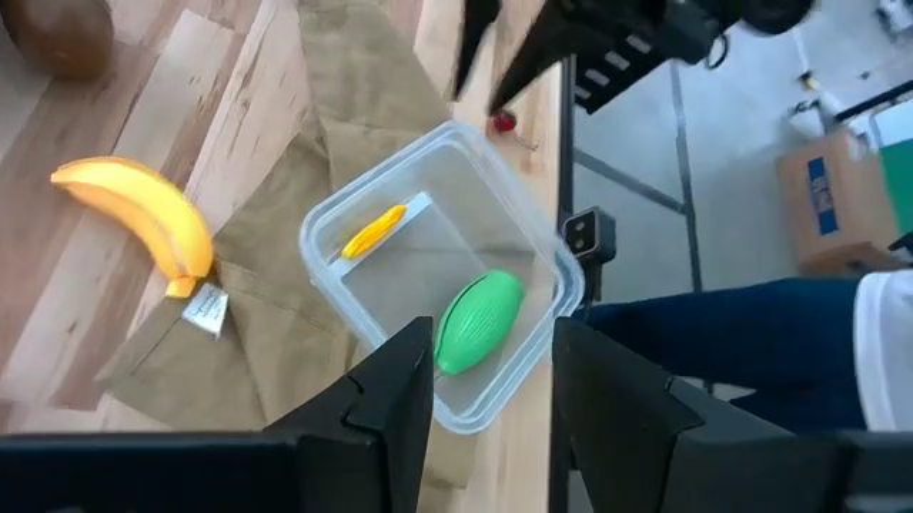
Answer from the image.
Which direction, left or right, do you sweep the brown kiwi at (62, 29) to get it closer to the gripper, as the camera sees it?

right

If you slide a sheet of paper up over the printed photo from its bottom edge, which of the brown kiwi at (62, 29) or the banana at (109, 183) gets hidden first?

the banana

